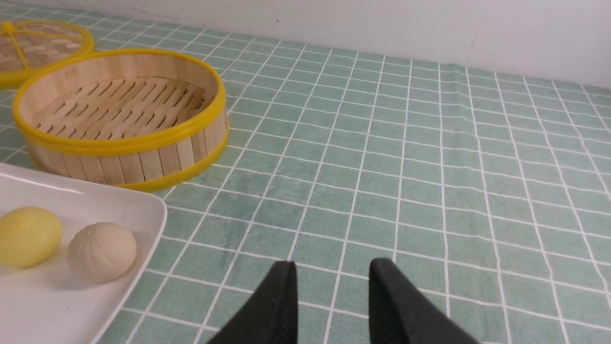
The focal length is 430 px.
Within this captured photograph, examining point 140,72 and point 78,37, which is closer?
point 140,72

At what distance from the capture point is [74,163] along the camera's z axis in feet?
1.410

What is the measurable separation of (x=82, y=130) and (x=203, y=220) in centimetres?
19.0

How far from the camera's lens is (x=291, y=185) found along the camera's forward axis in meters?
0.486

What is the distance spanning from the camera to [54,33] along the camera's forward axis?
702 mm

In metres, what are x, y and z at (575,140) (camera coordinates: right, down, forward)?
(0.358, -0.054, 0.597)

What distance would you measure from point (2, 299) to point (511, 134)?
23.72 inches

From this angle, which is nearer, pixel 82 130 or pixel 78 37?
pixel 82 130

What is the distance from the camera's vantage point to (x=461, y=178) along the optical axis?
0.517 m

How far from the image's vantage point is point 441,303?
37.6 cm

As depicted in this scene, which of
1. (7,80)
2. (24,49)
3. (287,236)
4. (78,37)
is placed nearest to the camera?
(287,236)

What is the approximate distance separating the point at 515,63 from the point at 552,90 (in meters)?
0.076

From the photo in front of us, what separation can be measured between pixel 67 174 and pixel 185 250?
0.507ft

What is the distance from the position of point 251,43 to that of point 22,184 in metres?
0.469

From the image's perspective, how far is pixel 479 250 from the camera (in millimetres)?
427

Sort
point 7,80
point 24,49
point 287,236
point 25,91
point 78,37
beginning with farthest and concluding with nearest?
point 78,37, point 24,49, point 7,80, point 25,91, point 287,236

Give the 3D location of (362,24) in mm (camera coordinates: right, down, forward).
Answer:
(82, -270, 755)

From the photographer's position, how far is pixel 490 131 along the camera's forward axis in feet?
1.984

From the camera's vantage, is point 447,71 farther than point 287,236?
Yes

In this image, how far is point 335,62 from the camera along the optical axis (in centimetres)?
74.9

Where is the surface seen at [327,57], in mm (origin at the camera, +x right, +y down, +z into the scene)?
(23, -217, 765)

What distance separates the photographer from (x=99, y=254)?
1.131 feet

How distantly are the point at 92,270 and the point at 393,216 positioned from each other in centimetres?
28.5
